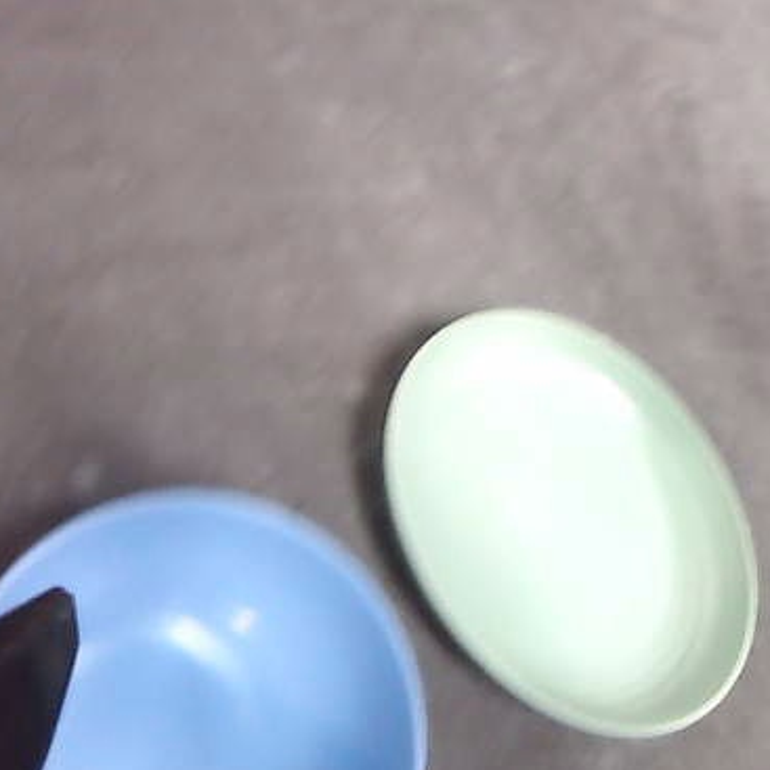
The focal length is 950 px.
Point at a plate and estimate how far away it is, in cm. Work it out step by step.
Position in the image: (565, 519)
Edge pixels: (430, 339), (708, 710)
Size in the image = √((708 − 430)² + (710 − 339)²) = 464 px
Actual size ≈ 19.9 cm
Depth = focal length × actual size ÷ size in the image = 950 × 19.9 ÷ 464 = 40.7 cm
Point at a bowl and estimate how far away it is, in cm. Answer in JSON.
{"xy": [217, 697], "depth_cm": 32.3}
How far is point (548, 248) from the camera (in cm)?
55.2
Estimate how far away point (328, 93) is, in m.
0.518
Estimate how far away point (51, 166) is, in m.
0.400
